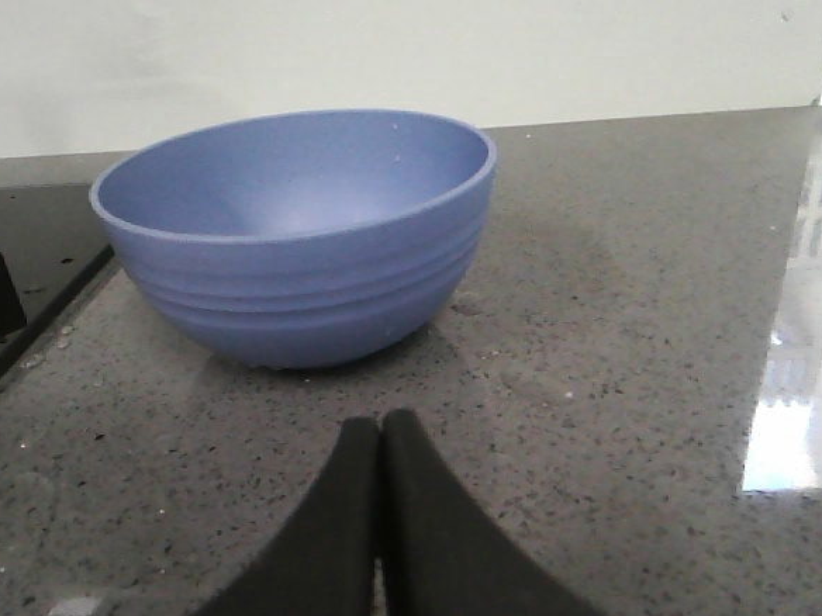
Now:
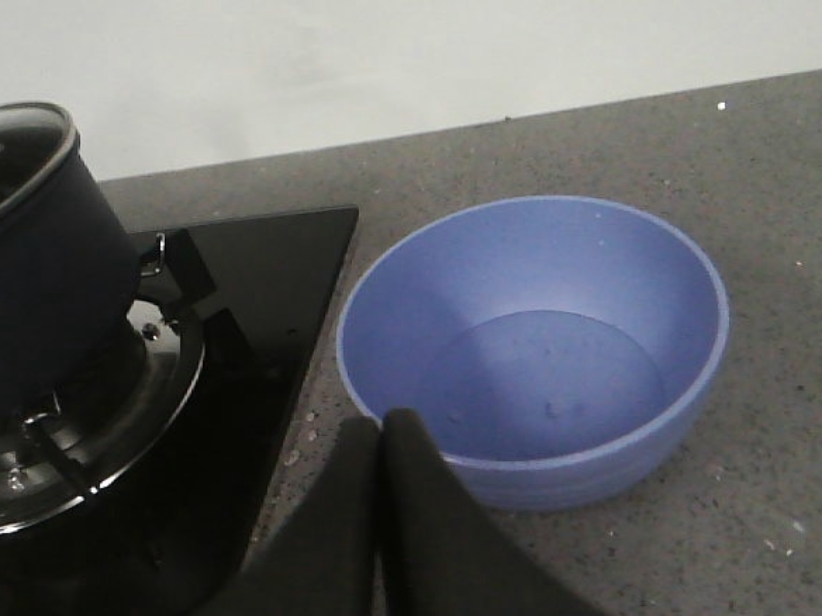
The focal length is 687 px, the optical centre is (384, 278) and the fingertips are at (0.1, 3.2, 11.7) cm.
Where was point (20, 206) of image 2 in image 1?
out of view
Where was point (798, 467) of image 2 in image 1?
[567, 348]
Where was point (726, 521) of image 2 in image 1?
[495, 386]
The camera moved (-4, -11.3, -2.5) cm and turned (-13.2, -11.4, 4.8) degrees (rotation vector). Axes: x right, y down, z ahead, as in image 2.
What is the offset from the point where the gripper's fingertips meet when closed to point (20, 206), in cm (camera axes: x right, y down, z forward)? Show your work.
In image 1: out of view, so can't triangulate
Depth ~ 28.3 cm
Right of the camera ~ -14.8 cm
Down from the camera ~ -2.9 cm
From the fingertips = (right, down, depth) - fingertips = (-14.8, -2.9, 28.3) - (0.1, 3.2, 11.7) = (-14.9, -6.1, 16.6) cm
If I closed now, would that point be between the fingertips? no
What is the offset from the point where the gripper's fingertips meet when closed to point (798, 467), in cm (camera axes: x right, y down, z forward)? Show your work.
In image 1: (567, 348)
Lens distortion: small
Corrected for the turn = (567, 348) rotated by (13.2, 11.4, -4.8) degrees = (725, 165)
Disparity in y = 165 - 467 = -302 px
Pixels from centre = 165 - 278 = -113 px
Depth = (focal length * move down - pixels from centre * move ahead) / disparity = (687 * (-11.3) - (-113) * (-2.5)) / (-302) = (-7763.1 - 282.5) / (-302) = -8045.6 / (-302) = 26.6 cm
Right of the camera = (x - centre x) * depth / focal length = (798 - 384) * 26.6 / 687 = 16.0 cm
Down from the camera = (y - centre y) * depth / focal length = (467 - 278) * 26.6 / 687 = 7.3 cm
From the fingertips = (right, down, depth) - fingertips = (16.0, 7.3, 26.6) - (0.1, 3.2, 11.7) = (15.9, 4.1, 14.9) cm
If I closed now, would that point be between the fingertips? no
